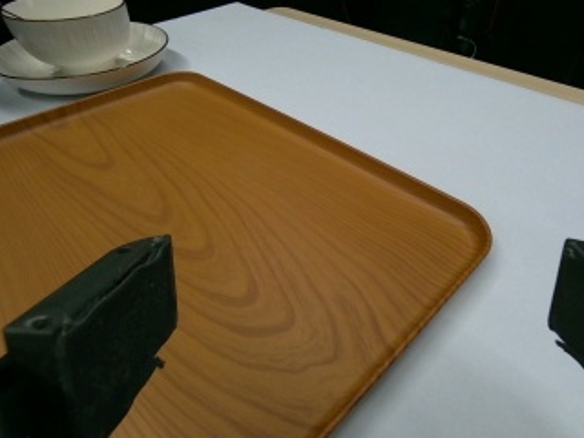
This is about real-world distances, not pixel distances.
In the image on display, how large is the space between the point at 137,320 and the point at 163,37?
48.5 centimetres

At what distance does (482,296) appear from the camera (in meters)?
0.219

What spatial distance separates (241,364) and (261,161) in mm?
175

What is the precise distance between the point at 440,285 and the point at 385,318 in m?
0.040

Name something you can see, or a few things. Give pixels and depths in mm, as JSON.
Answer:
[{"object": "bowl", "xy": [68, 30], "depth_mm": 405}]

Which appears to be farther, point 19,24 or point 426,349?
point 19,24

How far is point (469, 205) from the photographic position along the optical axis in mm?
277

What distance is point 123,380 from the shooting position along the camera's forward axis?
69 millimetres

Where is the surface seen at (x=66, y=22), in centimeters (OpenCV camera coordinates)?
(-21.7, -19.0, 40.0)

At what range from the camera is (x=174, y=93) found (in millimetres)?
428

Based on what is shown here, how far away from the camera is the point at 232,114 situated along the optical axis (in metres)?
0.387

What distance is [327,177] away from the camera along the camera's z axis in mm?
304

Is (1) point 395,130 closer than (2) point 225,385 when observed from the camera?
No

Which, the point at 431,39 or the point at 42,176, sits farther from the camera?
the point at 431,39

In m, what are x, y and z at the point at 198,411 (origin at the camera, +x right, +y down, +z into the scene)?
(-0.041, 0.086, 0.180)

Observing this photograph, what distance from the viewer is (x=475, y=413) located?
173mm

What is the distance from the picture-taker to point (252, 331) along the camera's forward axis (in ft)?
0.684

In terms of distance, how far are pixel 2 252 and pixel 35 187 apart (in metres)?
0.068
